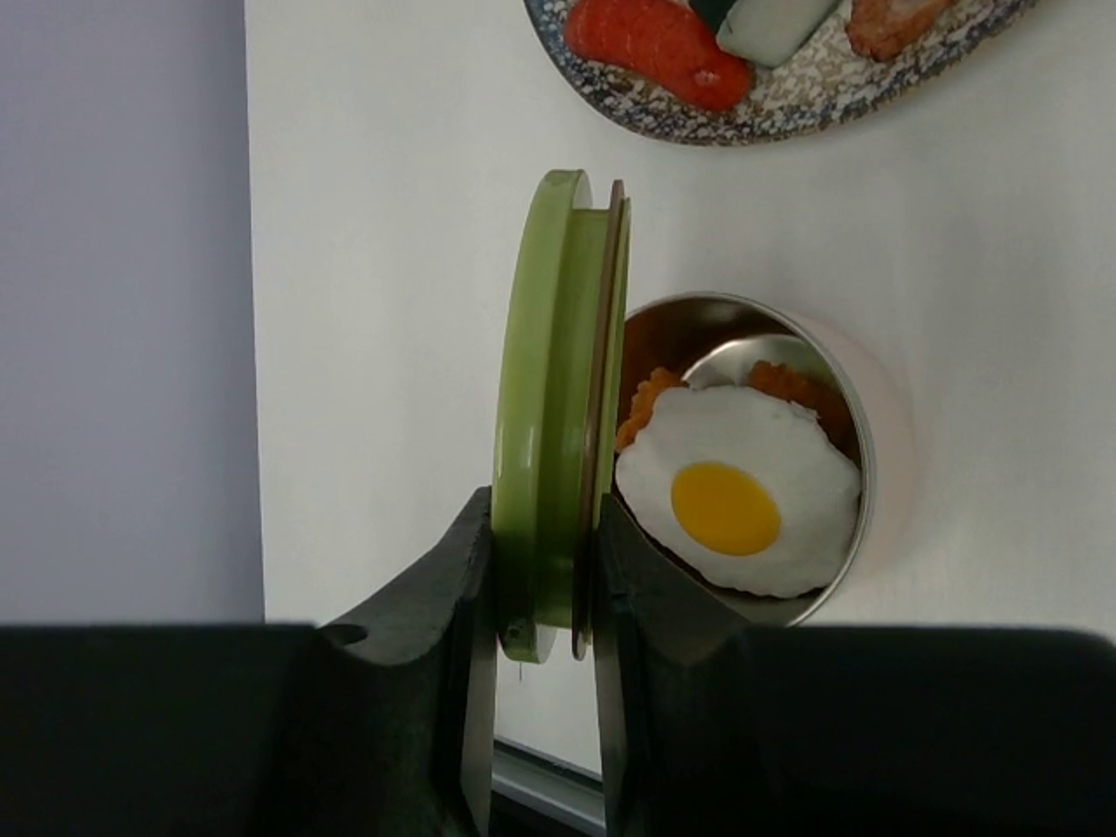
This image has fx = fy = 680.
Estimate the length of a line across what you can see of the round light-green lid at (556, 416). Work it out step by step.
Real size ≈ 9.3 cm
Edge pixels: (534, 663), (579, 170)
Size in pixels = √((579 − 534)² + (663 − 170)²) = 495 px
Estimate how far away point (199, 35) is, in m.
0.555
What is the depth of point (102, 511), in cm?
50.3
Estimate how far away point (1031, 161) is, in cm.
21.1
